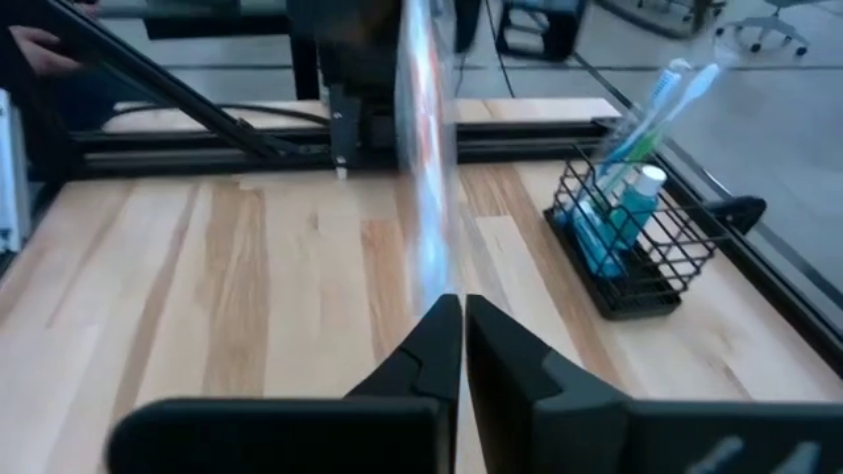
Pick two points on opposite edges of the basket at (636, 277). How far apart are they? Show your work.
Actual size ≈ 18.4 cm
Edge pixels: (555, 193), (688, 286)
Size in the image = √((688 − 555)² + (286 − 193)²) = 162 px
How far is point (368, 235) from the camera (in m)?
0.46
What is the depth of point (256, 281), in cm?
40.1
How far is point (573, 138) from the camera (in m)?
0.62
